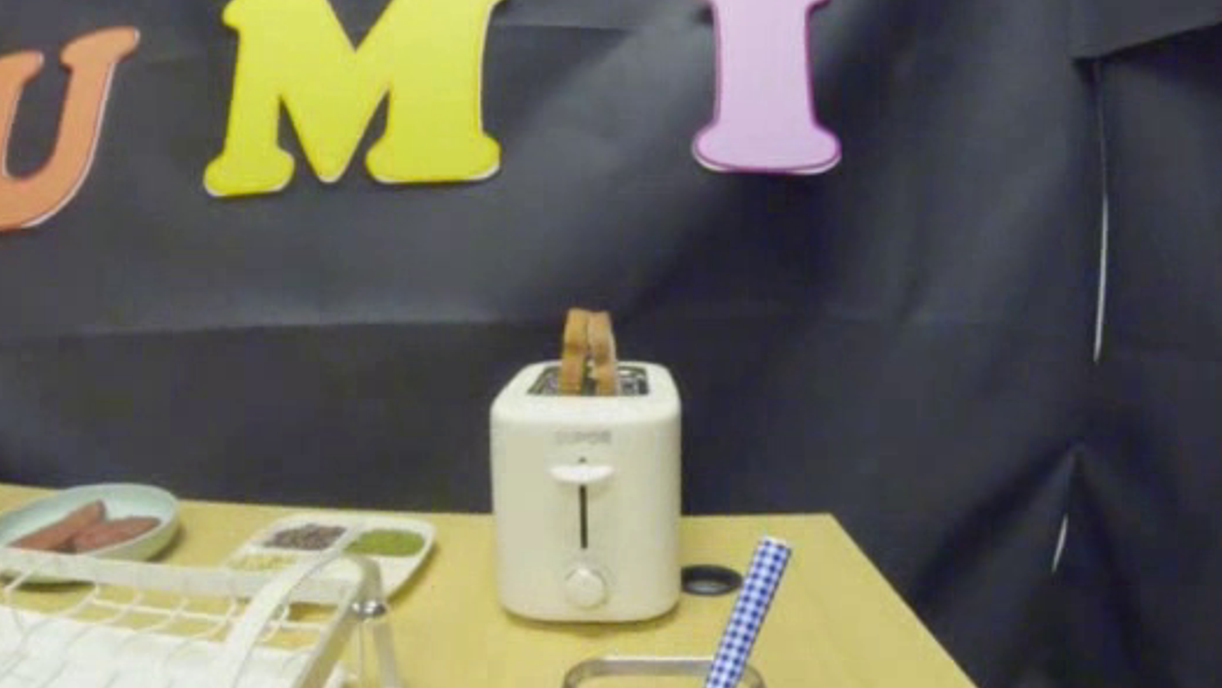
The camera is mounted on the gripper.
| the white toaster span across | 118 mm |
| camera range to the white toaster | 451 mm |
